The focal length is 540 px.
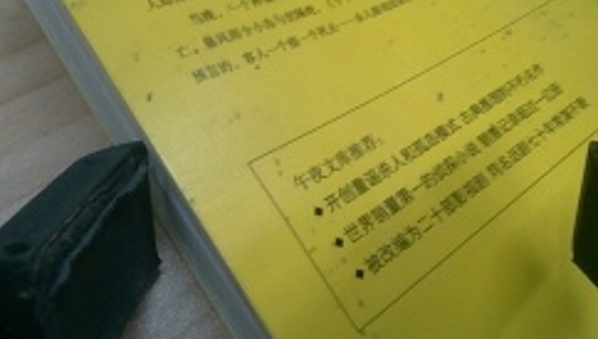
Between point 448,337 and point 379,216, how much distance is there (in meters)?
0.022

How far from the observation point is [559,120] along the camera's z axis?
0.121 meters

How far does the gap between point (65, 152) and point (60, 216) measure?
45 millimetres

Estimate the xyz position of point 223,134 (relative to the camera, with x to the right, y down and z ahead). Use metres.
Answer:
(-0.012, -0.006, 0.089)

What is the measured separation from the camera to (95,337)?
0.240 ft

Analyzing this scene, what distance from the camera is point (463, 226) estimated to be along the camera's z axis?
0.313 feet

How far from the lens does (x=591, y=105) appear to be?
12.9 cm

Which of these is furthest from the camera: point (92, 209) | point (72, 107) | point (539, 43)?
point (539, 43)

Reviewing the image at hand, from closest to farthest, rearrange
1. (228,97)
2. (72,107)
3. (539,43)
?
(228,97)
(72,107)
(539,43)

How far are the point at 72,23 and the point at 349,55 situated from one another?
0.166ft

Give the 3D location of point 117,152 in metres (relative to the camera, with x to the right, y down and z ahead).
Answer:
(-0.028, -0.003, 0.084)

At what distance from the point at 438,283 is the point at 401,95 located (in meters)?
0.037

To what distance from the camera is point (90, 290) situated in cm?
7.1

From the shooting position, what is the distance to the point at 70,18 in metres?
0.090

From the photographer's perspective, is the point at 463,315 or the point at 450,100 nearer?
the point at 463,315

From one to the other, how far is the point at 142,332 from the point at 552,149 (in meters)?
0.090

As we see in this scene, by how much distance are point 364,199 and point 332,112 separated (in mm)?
17

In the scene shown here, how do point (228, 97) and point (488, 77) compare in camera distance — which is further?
point (488, 77)

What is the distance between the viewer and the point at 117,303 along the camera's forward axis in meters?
0.079

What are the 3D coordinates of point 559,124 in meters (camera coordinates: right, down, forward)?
(0.059, -0.010, 0.119)

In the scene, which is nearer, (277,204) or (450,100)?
(277,204)

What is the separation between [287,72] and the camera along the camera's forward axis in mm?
98

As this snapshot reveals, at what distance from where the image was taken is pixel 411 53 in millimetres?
113
